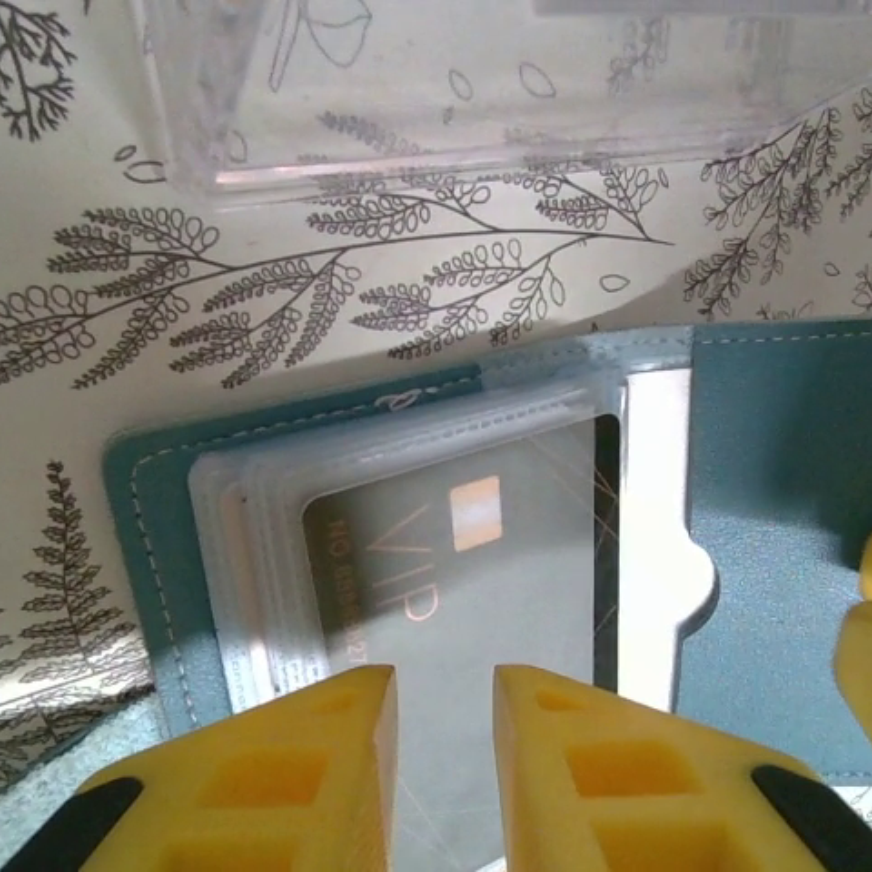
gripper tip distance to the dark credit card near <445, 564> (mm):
22
